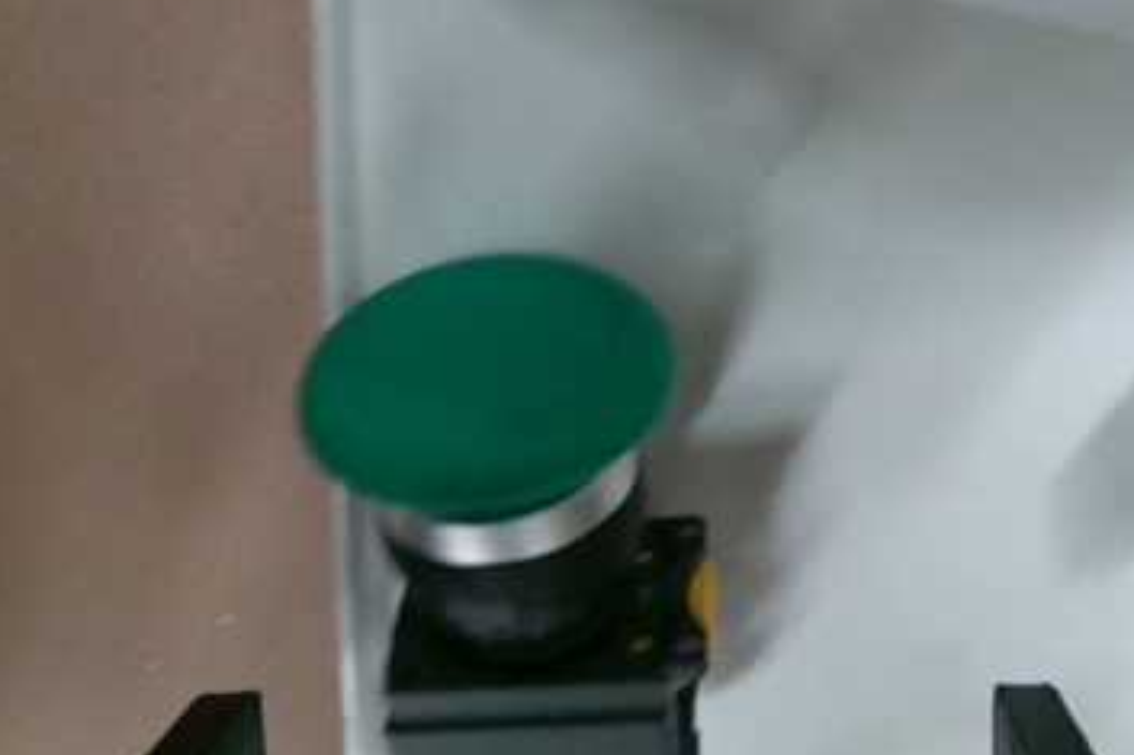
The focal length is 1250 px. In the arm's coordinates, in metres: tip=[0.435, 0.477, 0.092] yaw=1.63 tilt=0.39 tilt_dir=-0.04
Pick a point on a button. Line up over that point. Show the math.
Button: pixel (486, 399)
Spot straight below the gripper: (629, 711)
Error right in the picture ≈ -0.010 m
Error up in the picture ≈ 0.060 m
Picture right, in the arm's axes = (cos(yaw), sin(yaw)) = (cos(1.63), sin(1.63)) = (-0.059, 0.998)
Picture up, in the arm's axes = (-sin(yaw), cos(yaw)) = (-0.998, -0.059)
Move = error right * picture right + error up * picture up = -0.010 * (-0.059, 0.998) + 0.060 * (-0.998, -0.059) = (-0.059, -0.014) m
Goal = tip + move = (0.435, 0.477) + (-0.059, -0.014) = (0.376, 0.463) m
Length of the move = sqrt((-0.059)^2 + (-0.014)^2) = 0.061 m
Lined up before moving (within 0.02 m)? 0.061 >= 0.02, so no
